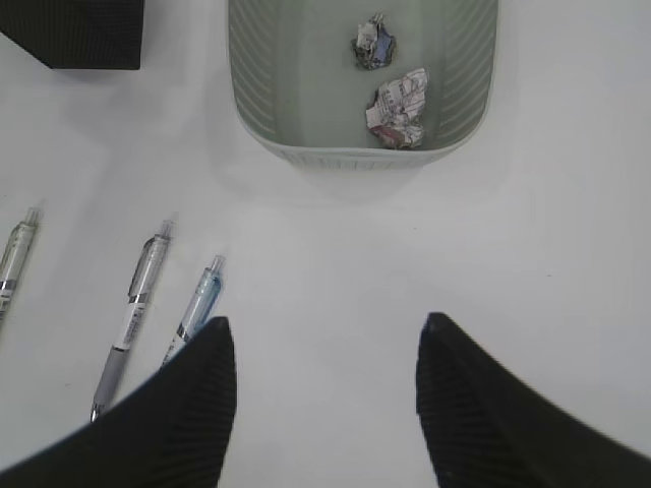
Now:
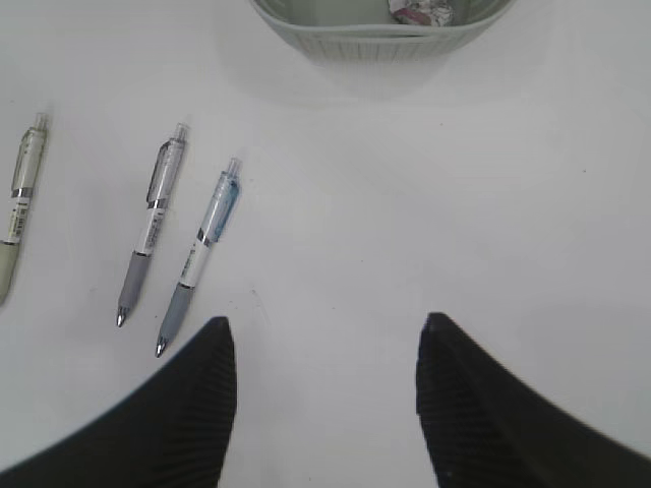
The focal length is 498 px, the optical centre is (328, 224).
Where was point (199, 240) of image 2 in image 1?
[179, 336]
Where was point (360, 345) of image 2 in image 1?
[336, 447]
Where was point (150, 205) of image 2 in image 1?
[131, 300]
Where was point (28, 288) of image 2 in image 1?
[1, 382]
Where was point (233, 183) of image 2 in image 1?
[216, 279]
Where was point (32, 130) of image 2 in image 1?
[22, 224]
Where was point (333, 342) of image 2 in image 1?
[309, 444]
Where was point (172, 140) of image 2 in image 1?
[157, 237]
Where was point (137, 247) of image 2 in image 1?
[116, 342]
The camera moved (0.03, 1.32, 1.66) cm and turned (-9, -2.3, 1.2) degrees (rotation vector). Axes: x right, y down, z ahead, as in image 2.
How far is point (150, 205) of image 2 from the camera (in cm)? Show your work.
In image 1: (131, 300)
Lens distortion: small
With the camera's turn undone = (131, 300) rotated by (9, 2.3, -1.2) degrees = (157, 224)
Disparity in y = 224 - 205 = 19 px
Pixels from centre = 224 - 224 = 0 px
Depth = (focal length * move down - pixels from centre * move ahead) / disparity = (498 * 1.32 - 0 * 1.66) / 19 = (657.36 - 0) / 19 = 657.36 / 19 = 34.6 cm
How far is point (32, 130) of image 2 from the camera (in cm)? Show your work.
In image 1: (22, 224)
Lens distortion: small
With the camera's turn undone = (22, 224) rotated by (9, 2.3, -1.2) degrees = (45, 152)
Disparity in y = 152 - 130 = 22 px
Pixels from centre = 152 - 224 = -72 px
Depth = (focal length * move down - pixels from centre * move ahead) / disparity = (498 * 1.32 - (-72) * 1.66) / 22 = (657.36 - (-119.52)) / 22 = 776.88 / 22 = 35.3 cm
